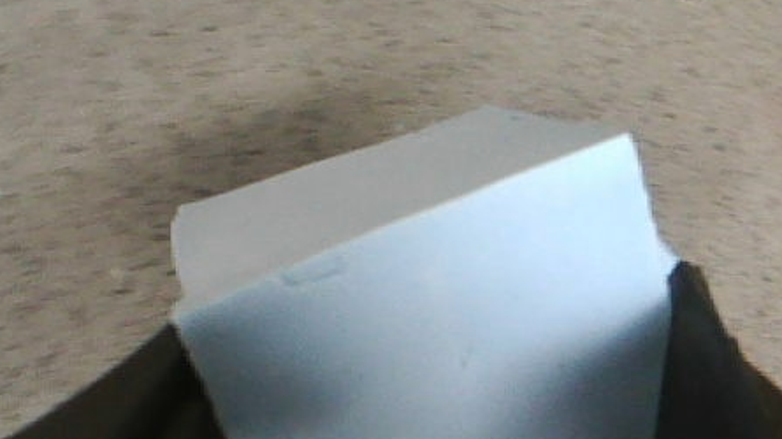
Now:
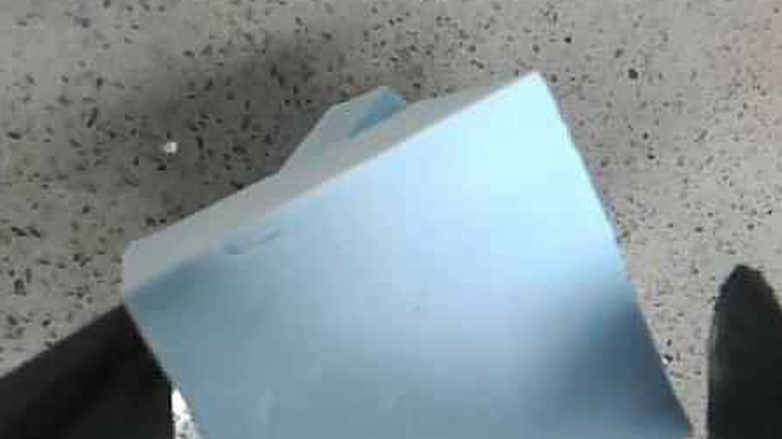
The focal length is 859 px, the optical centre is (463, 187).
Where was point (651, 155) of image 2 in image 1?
[731, 214]
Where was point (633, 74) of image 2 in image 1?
[720, 148]
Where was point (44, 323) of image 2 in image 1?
hidden
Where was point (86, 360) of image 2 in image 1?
on the gripper
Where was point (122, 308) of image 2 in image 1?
on the gripper
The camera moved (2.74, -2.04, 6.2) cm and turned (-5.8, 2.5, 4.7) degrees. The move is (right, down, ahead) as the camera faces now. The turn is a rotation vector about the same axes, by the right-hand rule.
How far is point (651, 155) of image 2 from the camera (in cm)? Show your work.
Match in image 1: (731, 214)
Lens distortion: small
Without the rotation = (731, 214) rotated by (5.8, -2.5, -4.7) degrees = (689, 107)
Shift in y = 107 - 155 = -48 px
Pixels from centre = 107 - 187 = -80 px
Depth = (focal length · move down - pixels from centre · move ahead) / shift = (859 · (-2.04) - (-80) · 6.2) / (-48) = (-1752.36 - (-496)) / (-48) = -1256.36 / (-48) = 26.2 cm
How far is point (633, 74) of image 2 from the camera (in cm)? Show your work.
Match in image 1: (720, 148)
Lens distortion: small
Without the rotation = (720, 148) rotated by (5.8, -2.5, -4.7) degrees = (675, 42)
Shift in x = 675 - 633 = 42 px
Pixels from centre = 675 - 463 = 212 px
Depth = (focal length · move right - pixels from centre · move ahead) / shift = (859 · 2.74 - 212 · 6.2) / 42 = (2353.66 - 1314.4) / 42 = 1039.26 / 42 = 24.7 cm
